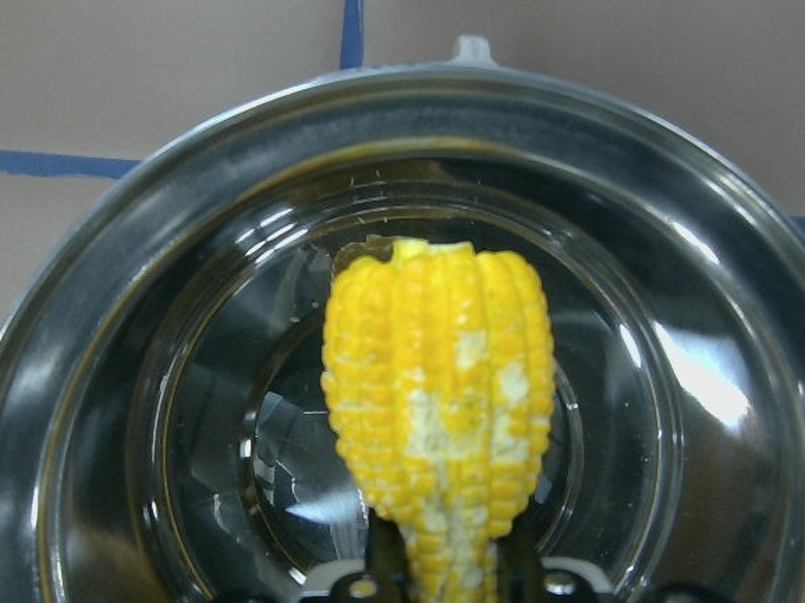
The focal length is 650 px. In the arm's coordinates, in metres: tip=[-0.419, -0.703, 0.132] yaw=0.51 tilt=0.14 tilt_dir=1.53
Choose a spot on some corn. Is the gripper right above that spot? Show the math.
Corn: at (440, 385)
Where the gripper would land: (441, 533)
Gap right in the picture ≈ -0.004 m
Gap up in the picture ≈ 0.041 m
Picture right, in the arm's axes = (cos(yaw), sin(yaw)) = (cos(0.51), sin(0.51)) = (0.873, 0.488)
Picture up, in the arm's axes = (-sin(yaw), cos(yaw)) = (-0.488, 0.873)
Move = gap right × picture right + gap up × picture up = -0.004 × (0.873, 0.488) + 0.041 × (-0.488, 0.873) = (-0.024, 0.034) m
New position = tip + move = (-0.419, -0.703) + (-0.024, 0.034) = (-0.443, -0.669) m
Length of the move = √((-0.024)² + 0.034²) = 0.042 m
Lined up (within 0.02 m)? 0.042 ≥ 0.02, so no
